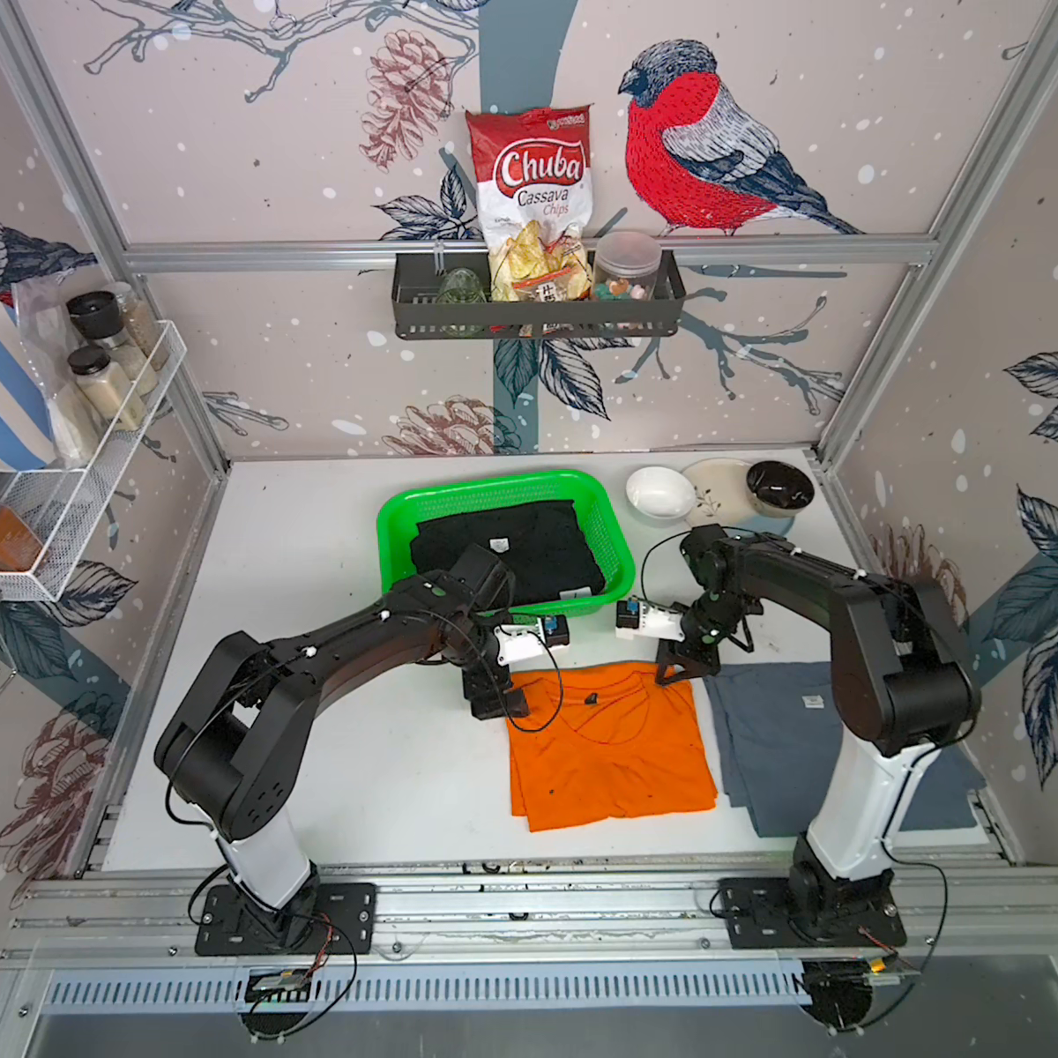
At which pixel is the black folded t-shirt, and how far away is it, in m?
(542, 553), 1.076 m
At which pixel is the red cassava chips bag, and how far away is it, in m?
(539, 249), 0.840 m
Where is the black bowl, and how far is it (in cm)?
(776, 488), 113.0 cm
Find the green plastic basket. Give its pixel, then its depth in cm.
(398, 517), 103.1 cm
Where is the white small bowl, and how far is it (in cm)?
(660, 492), 113.0 cm
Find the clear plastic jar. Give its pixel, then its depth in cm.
(628, 259), 83.9 cm
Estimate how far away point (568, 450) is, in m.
1.276
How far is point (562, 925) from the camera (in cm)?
74.9
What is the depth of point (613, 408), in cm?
123.1
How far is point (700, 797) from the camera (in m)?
0.824
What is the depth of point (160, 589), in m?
1.110
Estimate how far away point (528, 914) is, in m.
0.761
